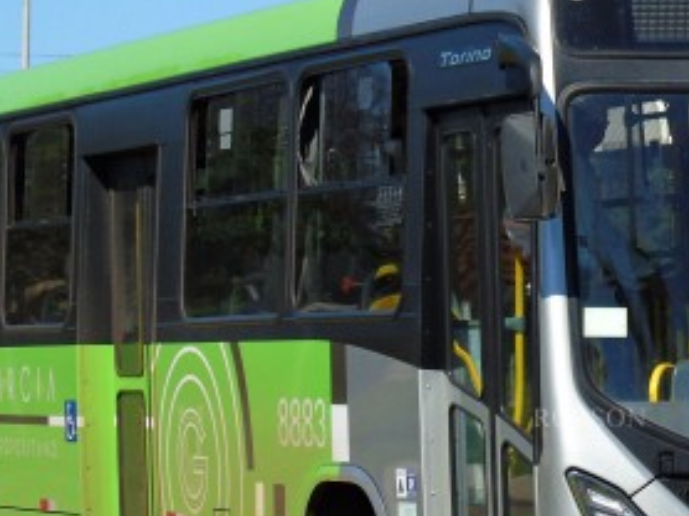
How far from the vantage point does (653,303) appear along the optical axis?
33.4 feet

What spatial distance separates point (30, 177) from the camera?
15.8 meters

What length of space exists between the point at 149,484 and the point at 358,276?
272 centimetres

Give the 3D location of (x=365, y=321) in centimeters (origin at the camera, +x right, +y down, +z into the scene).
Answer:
(9, 26, 1181)

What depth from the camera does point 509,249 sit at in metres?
10.7

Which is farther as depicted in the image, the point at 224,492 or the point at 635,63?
the point at 224,492

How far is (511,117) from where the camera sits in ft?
33.6

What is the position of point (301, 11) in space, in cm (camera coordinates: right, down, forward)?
(-19, -111, 1283)

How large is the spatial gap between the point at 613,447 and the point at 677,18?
64.8 inches

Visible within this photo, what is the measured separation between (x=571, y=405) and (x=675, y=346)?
0.43m

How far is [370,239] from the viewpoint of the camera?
38.8 feet

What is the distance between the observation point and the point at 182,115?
546 inches

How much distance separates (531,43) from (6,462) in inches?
255

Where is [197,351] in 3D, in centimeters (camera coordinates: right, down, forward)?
(-70, 44, 1352)

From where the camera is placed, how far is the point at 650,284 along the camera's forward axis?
10207 mm

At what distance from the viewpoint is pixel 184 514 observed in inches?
541

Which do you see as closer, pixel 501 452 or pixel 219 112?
pixel 501 452

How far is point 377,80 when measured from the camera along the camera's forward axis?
1190 centimetres

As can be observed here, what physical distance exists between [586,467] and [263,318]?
3.03 meters

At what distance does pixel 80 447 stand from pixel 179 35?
2302 millimetres

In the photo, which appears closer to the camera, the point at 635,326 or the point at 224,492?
the point at 635,326
